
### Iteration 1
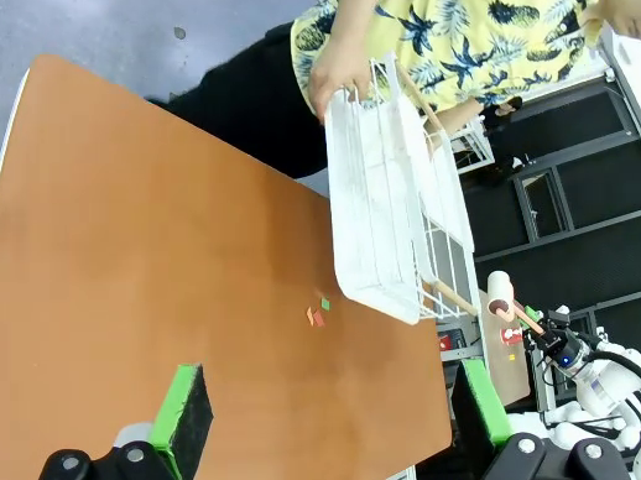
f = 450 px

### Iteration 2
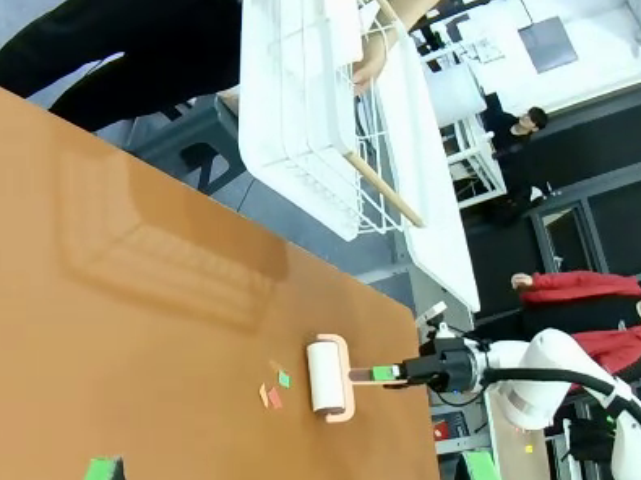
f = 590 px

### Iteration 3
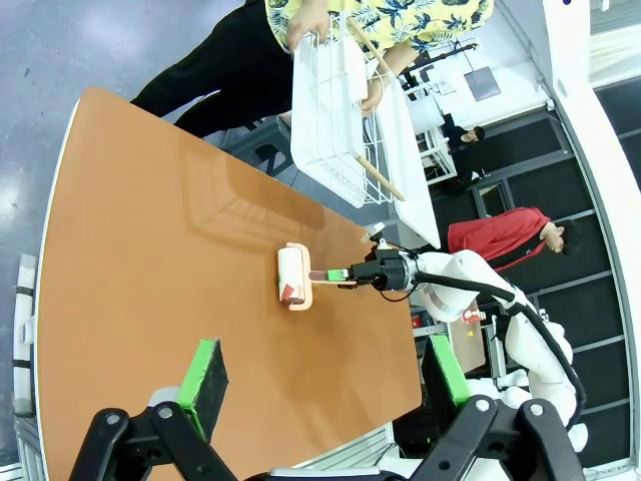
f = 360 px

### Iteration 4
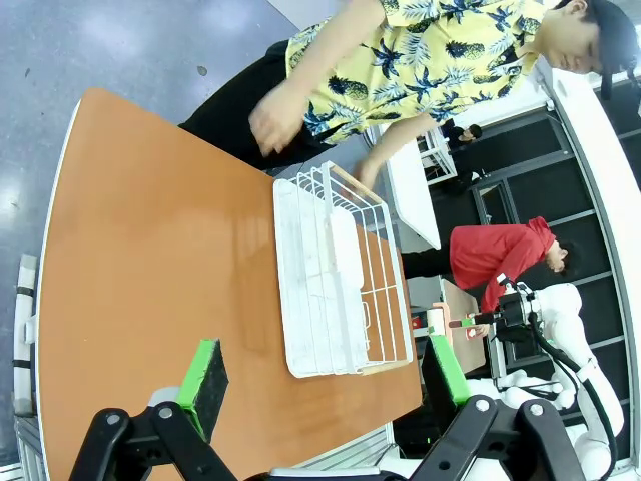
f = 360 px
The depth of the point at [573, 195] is 338.5 centimetres.
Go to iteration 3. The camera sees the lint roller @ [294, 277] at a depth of 68.7 centimetres.
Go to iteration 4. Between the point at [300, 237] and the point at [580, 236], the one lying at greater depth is the point at [580, 236].
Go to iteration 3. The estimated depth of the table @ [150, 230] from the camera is 48.9 centimetres.
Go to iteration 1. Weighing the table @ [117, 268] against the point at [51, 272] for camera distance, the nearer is the point at [51, 272].
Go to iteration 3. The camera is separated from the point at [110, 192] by 44.4 centimetres.
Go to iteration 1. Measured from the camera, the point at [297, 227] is 81.6 centimetres away.
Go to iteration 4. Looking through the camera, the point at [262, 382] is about 59.4 centimetres away.
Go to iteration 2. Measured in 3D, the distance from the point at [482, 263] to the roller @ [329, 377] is 367.3 centimetres.
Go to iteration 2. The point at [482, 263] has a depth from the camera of 431.9 centimetres.
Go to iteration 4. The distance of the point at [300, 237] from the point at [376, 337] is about 40.0 centimetres.
